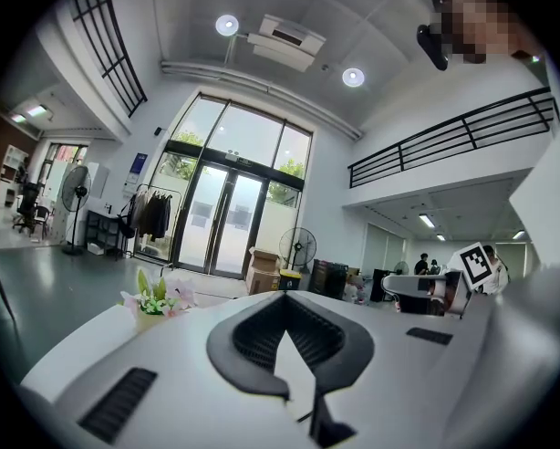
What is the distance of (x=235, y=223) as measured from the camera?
2.99 metres

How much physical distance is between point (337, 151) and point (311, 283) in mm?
3809

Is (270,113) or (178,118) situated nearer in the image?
(178,118)

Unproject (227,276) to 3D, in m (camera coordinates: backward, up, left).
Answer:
(-2.833, -1.153, 1.157)

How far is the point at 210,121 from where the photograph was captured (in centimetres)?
282.4

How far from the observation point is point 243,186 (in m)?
3.10

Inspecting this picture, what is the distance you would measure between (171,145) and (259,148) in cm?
211.5

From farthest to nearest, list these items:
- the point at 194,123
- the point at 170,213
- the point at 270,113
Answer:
1. the point at 270,113
2. the point at 194,123
3. the point at 170,213

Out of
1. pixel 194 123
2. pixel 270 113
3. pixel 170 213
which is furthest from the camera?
pixel 270 113

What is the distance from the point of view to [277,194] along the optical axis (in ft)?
11.00

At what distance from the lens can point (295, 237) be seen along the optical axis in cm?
325.4

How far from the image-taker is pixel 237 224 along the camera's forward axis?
3006 mm

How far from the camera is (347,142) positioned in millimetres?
3939

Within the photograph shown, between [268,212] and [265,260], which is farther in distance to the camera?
[268,212]

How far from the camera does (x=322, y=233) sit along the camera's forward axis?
132.06 inches

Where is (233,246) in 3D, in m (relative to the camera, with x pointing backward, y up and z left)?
(-2.950, -0.493, 1.018)

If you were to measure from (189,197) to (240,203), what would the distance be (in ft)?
3.69

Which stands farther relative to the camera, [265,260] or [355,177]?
[355,177]

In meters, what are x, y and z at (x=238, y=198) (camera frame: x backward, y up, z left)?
(-3.043, 0.591, 0.942)

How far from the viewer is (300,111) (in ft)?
10.98

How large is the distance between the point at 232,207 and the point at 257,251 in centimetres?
115.9

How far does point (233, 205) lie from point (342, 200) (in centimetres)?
290.5

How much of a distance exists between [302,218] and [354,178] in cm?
212.6
